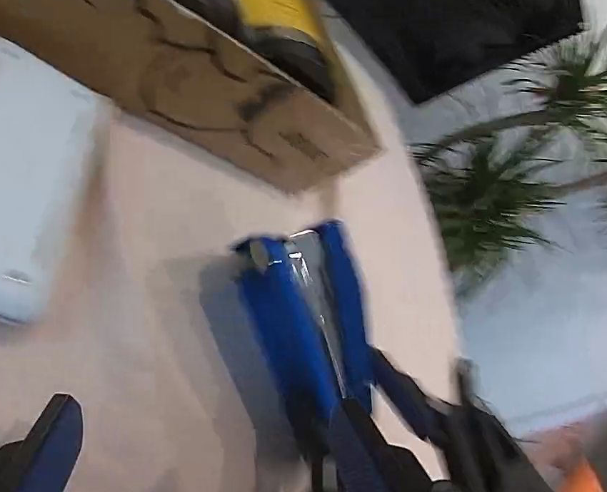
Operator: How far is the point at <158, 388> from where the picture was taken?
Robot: 17.2 cm.
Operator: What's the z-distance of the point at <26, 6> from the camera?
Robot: 12.7 cm.
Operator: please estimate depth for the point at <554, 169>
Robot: 141.9 cm.
